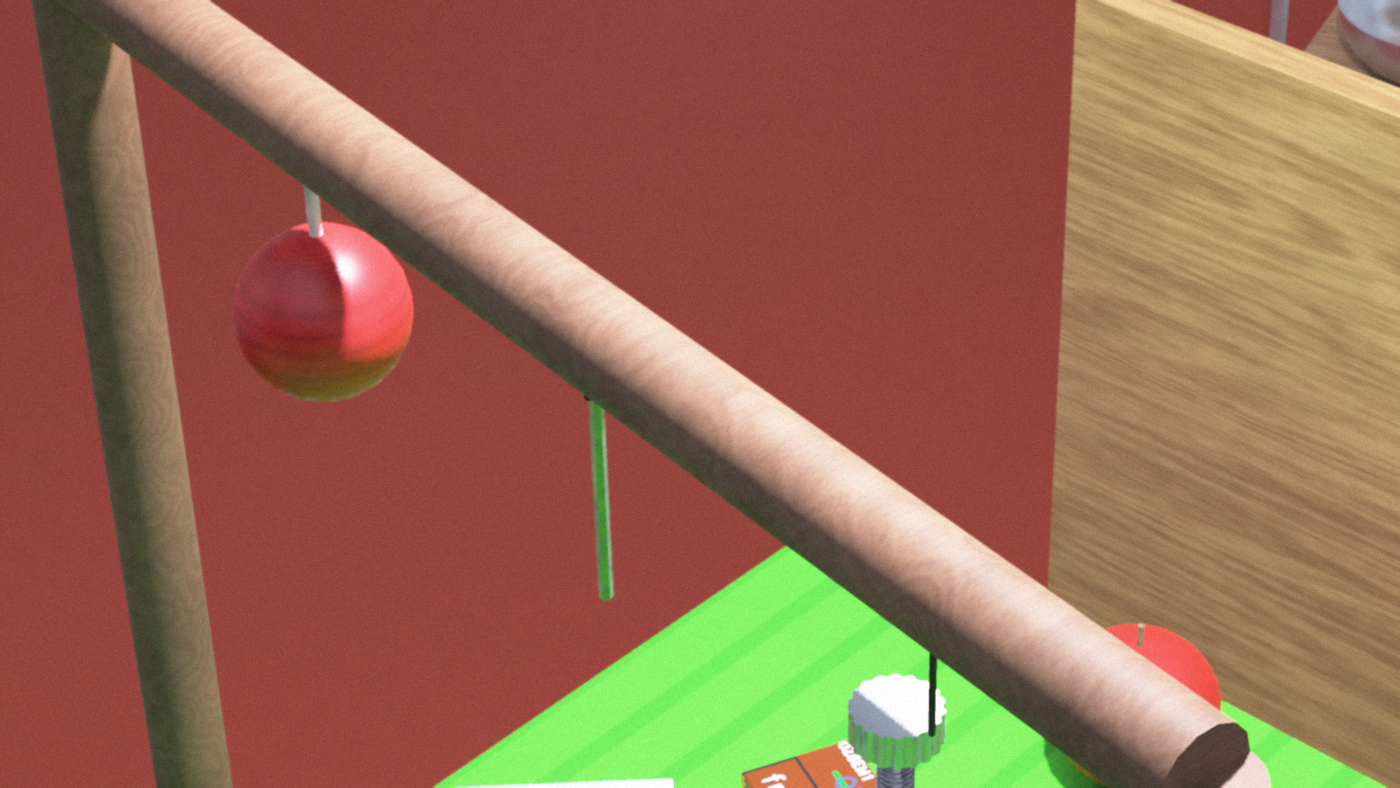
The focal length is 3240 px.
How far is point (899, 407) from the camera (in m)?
2.765
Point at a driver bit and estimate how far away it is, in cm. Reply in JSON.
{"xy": [601, 501], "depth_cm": 69.9}
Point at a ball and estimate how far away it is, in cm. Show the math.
Location: (322, 313)
Endpoints: (259, 249), (386, 375)
Size in pixels = √((386 - 259)² + (375 - 249)²) = 179 px
Physical size ≈ 4.2 cm
Depth = focal length × physical size / size in pixels = 3240 × 4.2 / 179 = 76.0 cm
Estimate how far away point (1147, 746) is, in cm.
55.3
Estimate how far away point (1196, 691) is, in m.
1.197
